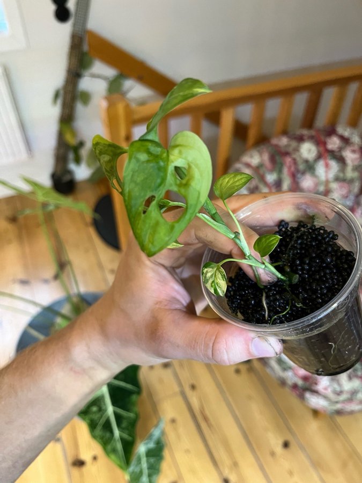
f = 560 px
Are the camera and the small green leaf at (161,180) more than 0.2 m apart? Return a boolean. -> True
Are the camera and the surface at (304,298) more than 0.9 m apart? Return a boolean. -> False
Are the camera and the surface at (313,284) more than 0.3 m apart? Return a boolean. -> True
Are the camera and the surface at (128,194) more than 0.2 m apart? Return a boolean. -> True
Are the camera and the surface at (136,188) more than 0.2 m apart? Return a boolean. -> True
